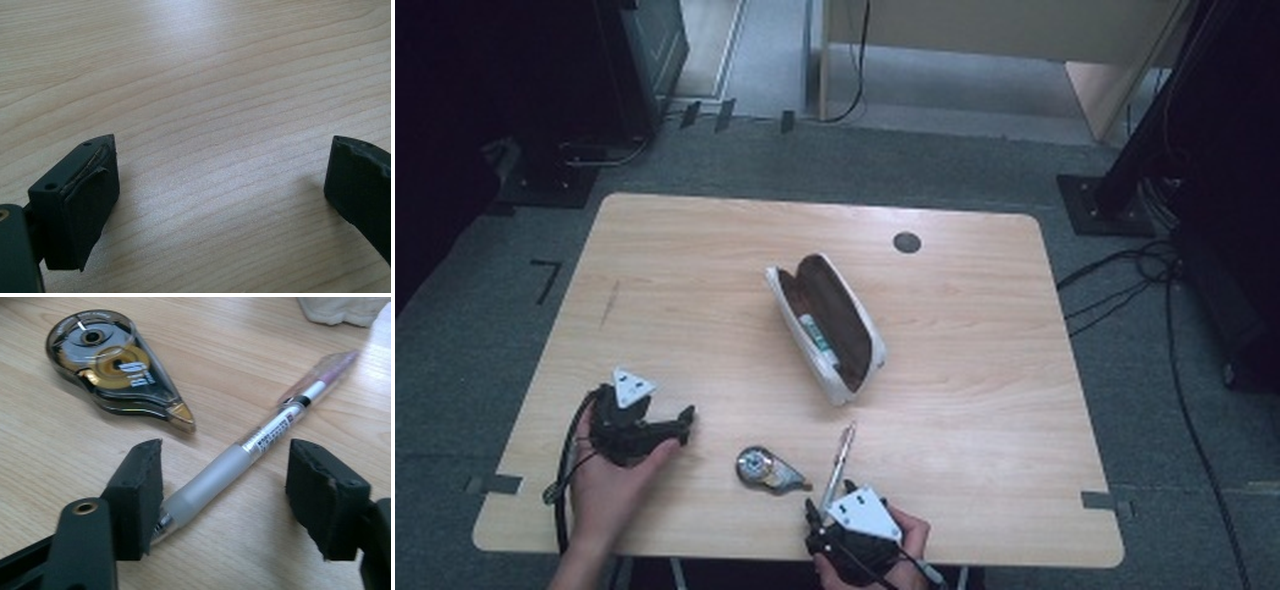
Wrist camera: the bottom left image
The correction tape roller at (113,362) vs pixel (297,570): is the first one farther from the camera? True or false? true
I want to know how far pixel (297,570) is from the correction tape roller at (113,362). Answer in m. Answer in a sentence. A straight line from pixel (297,570) to the correction tape roller at (113,362) would be 0.122 m long.
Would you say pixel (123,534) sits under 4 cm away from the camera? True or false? false
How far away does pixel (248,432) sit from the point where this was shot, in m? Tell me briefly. Looking through the camera, pixel (248,432) is about 0.117 m away.
